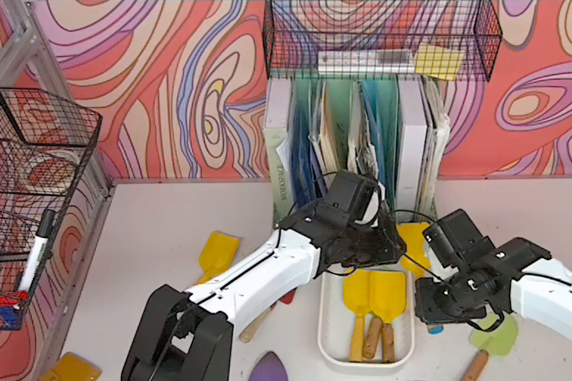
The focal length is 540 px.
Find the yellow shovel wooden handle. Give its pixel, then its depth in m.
(388, 338), 0.958 m
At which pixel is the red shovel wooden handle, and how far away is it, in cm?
(248, 333), 94.4 cm
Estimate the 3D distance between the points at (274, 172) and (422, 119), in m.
0.285
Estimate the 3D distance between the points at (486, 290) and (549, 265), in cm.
7.4
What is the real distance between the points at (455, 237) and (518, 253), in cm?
8.8
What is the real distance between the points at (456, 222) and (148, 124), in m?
0.753
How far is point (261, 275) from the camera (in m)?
0.597
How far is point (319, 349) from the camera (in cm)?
89.5
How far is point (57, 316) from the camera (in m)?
1.068
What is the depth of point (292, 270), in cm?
63.2
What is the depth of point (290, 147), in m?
0.954
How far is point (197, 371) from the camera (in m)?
0.512
